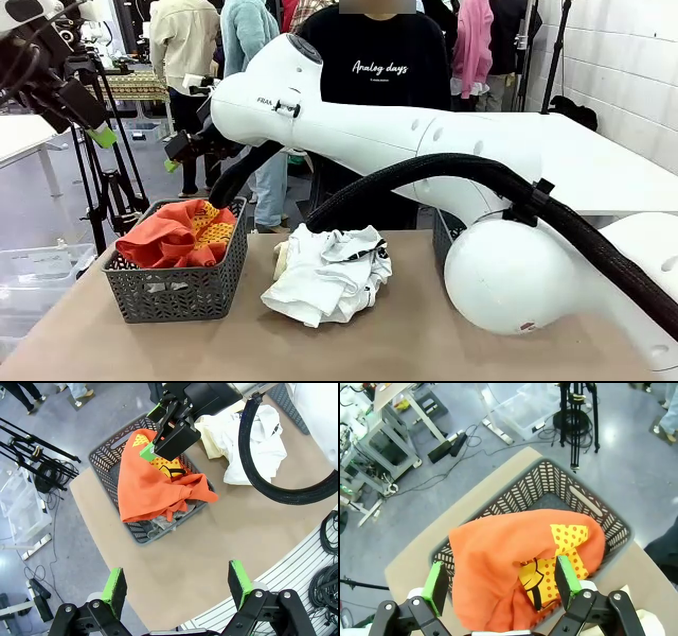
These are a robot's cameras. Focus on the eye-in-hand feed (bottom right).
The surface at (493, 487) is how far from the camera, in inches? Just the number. 19.8
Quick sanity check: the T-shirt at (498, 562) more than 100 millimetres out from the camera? Yep
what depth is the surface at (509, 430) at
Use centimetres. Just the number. 176.5
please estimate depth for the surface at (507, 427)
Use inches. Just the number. 70.4
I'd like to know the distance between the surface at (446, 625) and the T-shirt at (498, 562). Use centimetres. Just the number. 30.1
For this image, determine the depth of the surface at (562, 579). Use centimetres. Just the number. 11.8
